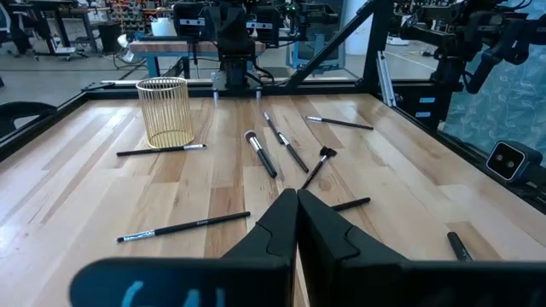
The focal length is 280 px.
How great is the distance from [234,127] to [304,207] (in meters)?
0.476

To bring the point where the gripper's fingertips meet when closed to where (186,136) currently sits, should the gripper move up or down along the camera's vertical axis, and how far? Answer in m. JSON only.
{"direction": "up", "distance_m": 0.053}

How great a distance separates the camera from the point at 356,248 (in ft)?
0.206

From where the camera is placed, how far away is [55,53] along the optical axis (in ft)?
13.704

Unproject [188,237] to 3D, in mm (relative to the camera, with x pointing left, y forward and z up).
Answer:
(93, 294, -87)

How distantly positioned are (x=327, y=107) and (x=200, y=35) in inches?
12.63

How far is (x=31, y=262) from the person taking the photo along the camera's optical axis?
0.262 meters

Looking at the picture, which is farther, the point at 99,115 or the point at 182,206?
the point at 99,115

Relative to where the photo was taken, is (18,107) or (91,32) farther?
(91,32)

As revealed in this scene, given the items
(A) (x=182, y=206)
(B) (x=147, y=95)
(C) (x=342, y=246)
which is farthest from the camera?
(B) (x=147, y=95)

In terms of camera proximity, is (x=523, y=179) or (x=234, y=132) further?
(x=234, y=132)

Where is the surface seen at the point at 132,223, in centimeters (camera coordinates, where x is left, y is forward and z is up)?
(16.0, 31.0, -7.7)

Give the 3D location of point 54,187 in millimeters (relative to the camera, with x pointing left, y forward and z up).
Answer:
(295, 365, -42)

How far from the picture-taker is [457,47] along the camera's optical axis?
70.3 centimetres

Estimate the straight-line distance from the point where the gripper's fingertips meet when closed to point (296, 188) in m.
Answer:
0.267

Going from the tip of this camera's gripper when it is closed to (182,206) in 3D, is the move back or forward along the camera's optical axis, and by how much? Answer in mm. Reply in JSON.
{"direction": "forward", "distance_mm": 228}

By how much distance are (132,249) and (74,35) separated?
5365 mm

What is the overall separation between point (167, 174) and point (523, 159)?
0.500 metres

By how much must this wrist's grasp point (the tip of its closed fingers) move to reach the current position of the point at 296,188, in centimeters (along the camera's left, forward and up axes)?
(-1.9, 26.7, -2.5)

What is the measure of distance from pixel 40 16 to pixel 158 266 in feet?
17.910

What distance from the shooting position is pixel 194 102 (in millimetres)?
675

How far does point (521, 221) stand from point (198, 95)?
26.19 inches

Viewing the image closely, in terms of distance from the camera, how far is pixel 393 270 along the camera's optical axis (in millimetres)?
40

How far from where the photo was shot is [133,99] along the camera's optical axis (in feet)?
2.266

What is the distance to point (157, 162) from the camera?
42.9cm

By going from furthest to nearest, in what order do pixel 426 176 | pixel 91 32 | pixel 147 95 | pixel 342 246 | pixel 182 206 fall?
1. pixel 91 32
2. pixel 147 95
3. pixel 426 176
4. pixel 182 206
5. pixel 342 246

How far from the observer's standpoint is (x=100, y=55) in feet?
14.787
